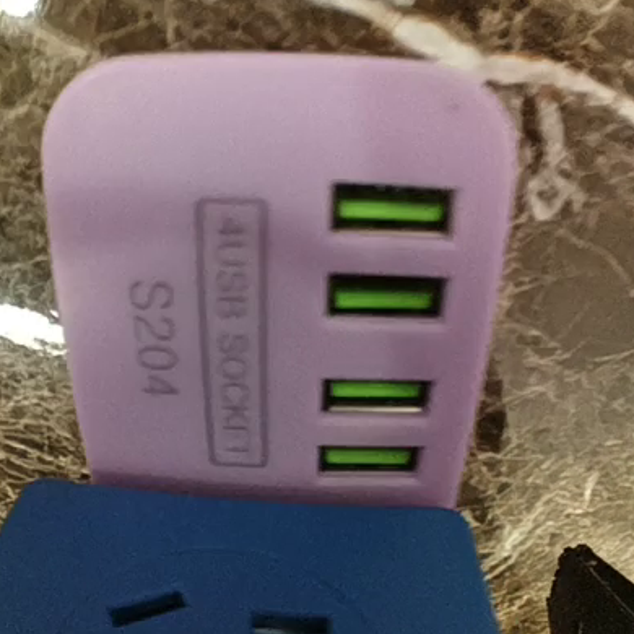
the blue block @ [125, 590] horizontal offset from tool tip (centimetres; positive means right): -2.1
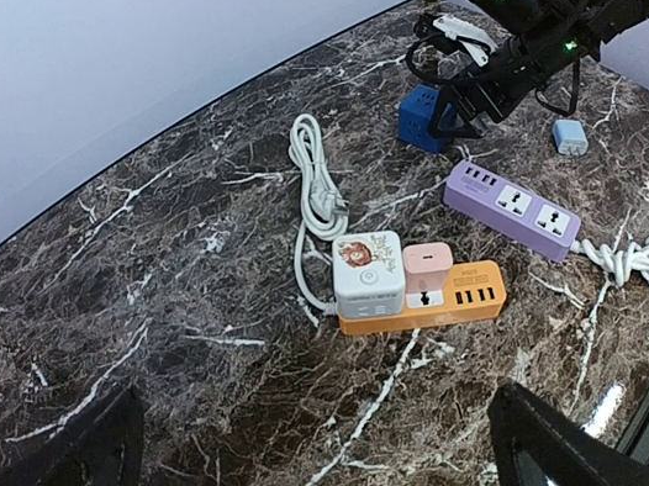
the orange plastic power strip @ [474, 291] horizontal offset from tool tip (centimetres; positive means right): 14.6
